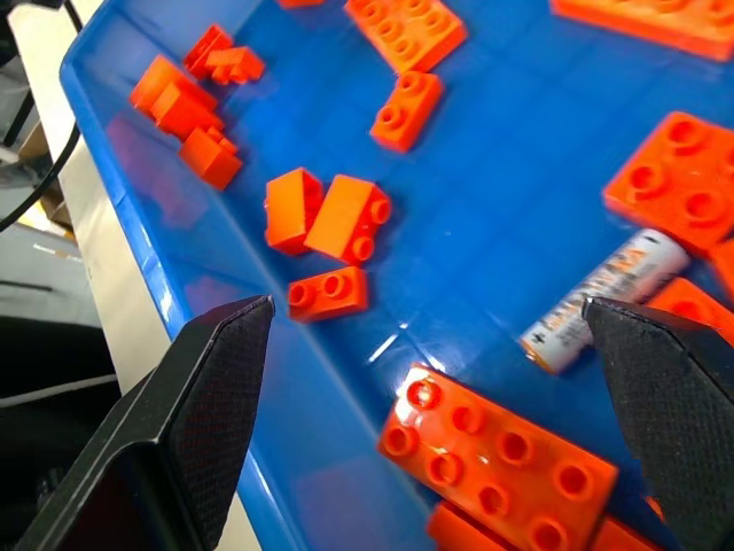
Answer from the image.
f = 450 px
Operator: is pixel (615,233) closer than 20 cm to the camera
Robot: yes
